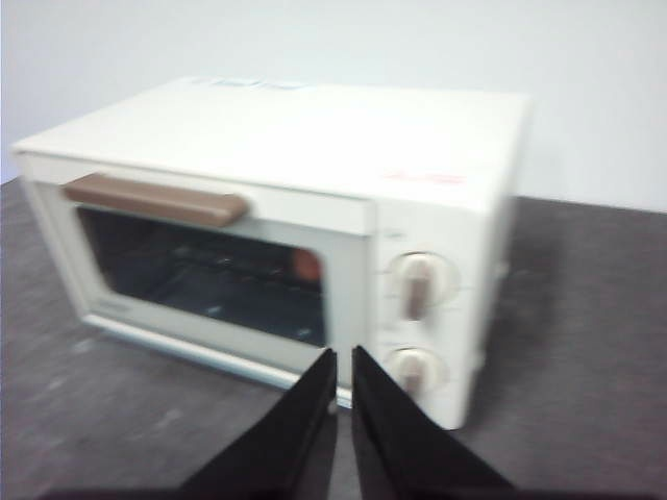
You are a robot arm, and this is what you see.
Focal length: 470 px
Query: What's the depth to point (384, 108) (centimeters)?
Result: 38.2 cm.
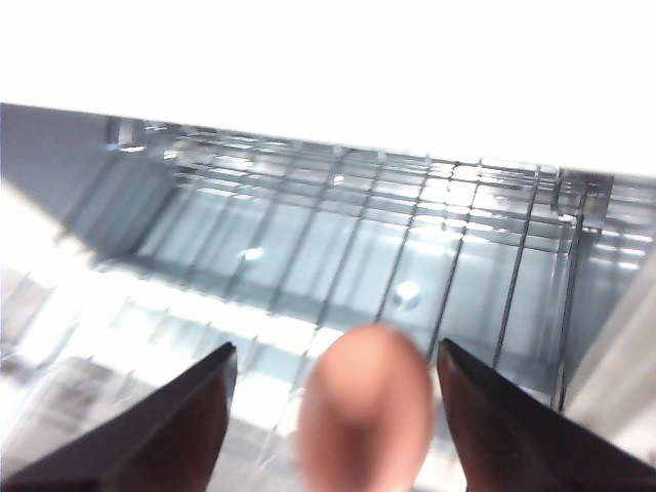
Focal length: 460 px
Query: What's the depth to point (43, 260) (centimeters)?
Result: 25.6 cm.
